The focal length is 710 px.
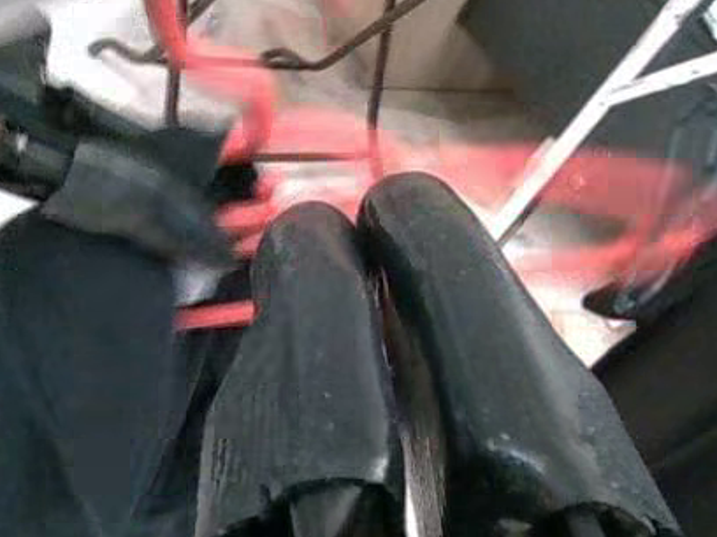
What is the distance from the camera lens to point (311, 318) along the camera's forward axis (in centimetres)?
6.6

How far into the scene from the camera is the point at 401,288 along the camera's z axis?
0.073 m

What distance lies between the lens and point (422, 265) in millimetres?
72

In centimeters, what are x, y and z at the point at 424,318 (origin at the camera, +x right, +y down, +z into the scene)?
(0.6, 0.5, 6.7)

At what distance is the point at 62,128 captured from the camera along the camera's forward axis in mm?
195

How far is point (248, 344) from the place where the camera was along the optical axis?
68 mm

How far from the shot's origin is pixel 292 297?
2.75 inches

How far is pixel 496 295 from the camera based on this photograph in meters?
0.067

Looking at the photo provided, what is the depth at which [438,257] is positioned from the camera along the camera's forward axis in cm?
7.3

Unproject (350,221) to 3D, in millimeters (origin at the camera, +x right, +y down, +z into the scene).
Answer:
(-1, -6, 91)

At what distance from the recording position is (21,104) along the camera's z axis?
7.32 inches

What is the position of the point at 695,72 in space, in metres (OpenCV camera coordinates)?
(0.262, -0.153, 0.569)
